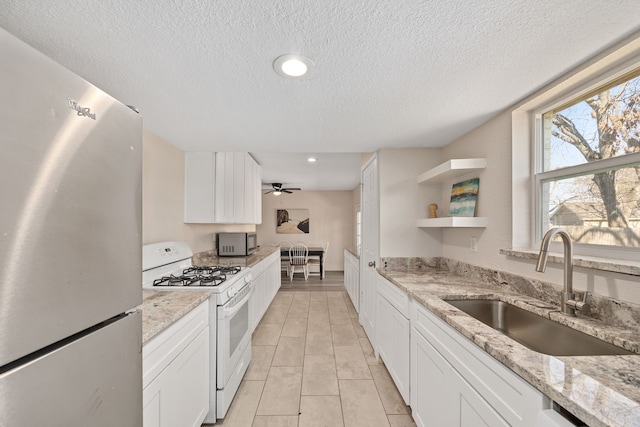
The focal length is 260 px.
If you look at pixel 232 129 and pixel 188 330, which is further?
pixel 232 129

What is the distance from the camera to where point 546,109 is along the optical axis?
1622 millimetres

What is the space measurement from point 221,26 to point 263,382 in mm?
2482

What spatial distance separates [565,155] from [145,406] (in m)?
2.50

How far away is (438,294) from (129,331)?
1589 mm

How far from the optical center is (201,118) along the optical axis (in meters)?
1.93

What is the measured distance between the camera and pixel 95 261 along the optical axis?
0.67m

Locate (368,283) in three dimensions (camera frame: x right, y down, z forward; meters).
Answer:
(0.57, 0.82, 3.04)

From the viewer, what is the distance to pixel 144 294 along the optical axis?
163cm

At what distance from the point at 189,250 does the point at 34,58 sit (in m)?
2.30

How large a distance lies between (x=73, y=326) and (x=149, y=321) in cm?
65

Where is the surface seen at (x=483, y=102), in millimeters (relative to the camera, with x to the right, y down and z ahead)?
(1049, -712, 1671)

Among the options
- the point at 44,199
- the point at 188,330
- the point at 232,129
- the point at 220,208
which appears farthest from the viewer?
the point at 220,208

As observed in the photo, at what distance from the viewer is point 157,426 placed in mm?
1182

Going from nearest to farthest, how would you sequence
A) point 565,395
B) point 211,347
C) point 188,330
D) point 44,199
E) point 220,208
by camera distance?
point 44,199, point 565,395, point 188,330, point 211,347, point 220,208

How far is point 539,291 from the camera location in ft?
4.94

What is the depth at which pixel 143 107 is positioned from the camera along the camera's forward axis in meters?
1.74

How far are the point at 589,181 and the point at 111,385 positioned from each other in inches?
86.9

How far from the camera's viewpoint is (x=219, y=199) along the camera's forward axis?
9.82ft

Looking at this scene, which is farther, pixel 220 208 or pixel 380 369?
pixel 220 208

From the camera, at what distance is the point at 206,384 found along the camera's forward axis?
1721 mm

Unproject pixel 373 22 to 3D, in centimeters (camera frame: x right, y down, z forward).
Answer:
(21, -74, 100)

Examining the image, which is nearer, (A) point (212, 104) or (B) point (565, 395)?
(B) point (565, 395)
